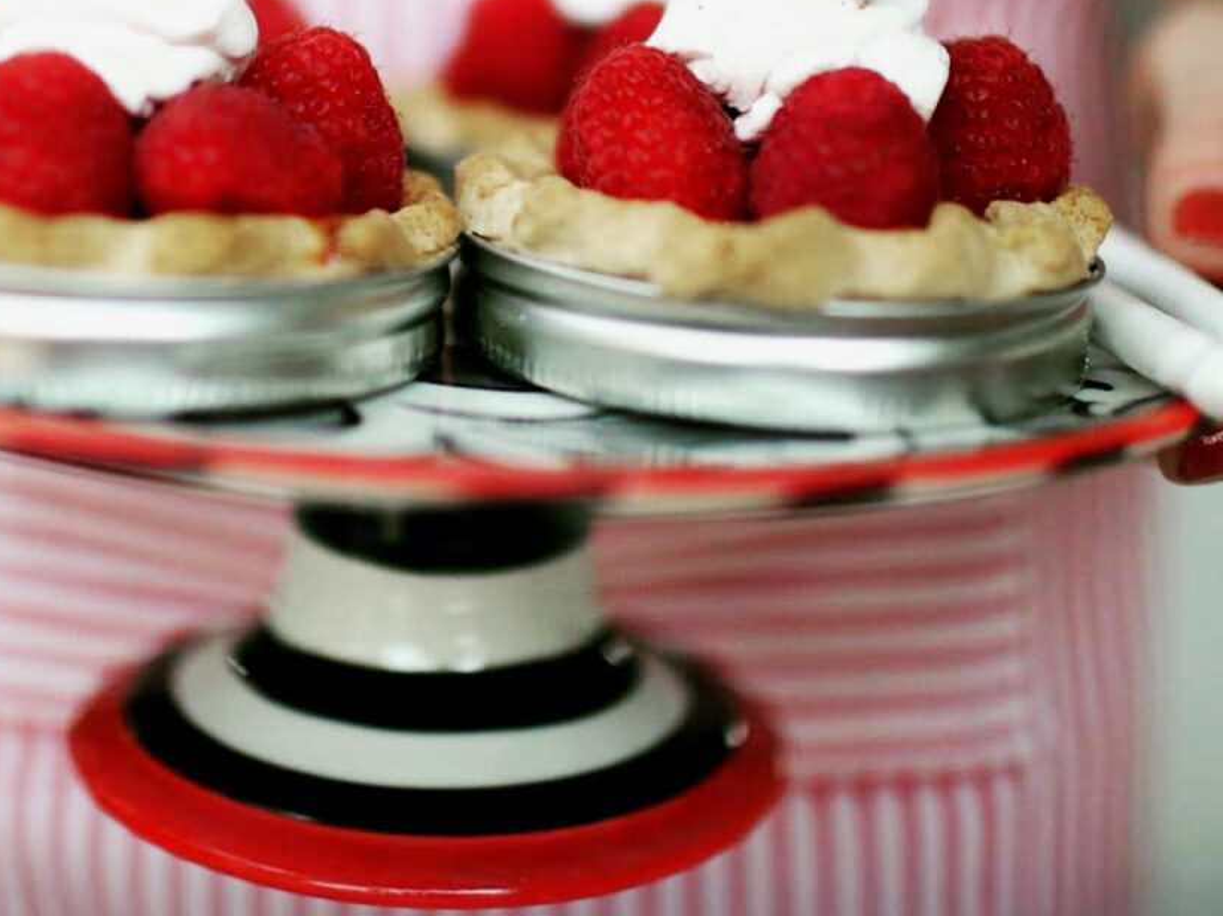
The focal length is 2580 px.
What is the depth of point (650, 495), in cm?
25.0
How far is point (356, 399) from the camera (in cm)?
28.6
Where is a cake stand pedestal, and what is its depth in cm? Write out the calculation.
Position in the image: (431, 723)
Edges: (76, 723), (772, 735)
Span in pixels = √((772 − 76)² + (735 − 723)²) = 696 px
True span ≈ 8.0 cm
Distance = focal length × true span ÷ span in pixels = 2580 × 8.0 ÷ 696 = 29.7 cm
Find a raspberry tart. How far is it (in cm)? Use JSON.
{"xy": [130, 127], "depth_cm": 29.8}
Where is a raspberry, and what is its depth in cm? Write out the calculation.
Position in the image: (234, 157)
Edges: (137, 143), (343, 172)
Span in pixels = √((343 − 137)² + (172 − 143)²) = 208 px
True span ≈ 2.3 cm
Distance = focal length × true span ÷ span in pixels = 2580 × 2.3 ÷ 208 = 28.5 cm
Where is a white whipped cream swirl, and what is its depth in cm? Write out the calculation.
Position in the image: (803, 18)
Edges: (651, 33), (925, 9)
Span in pixels = √((925 − 651)² + (33 − 9)²) = 275 px
True span ≈ 3.4 cm
Distance = focal length × true span ÷ span in pixels = 2580 × 3.4 ÷ 275 = 31.9 cm
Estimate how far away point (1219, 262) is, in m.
0.336
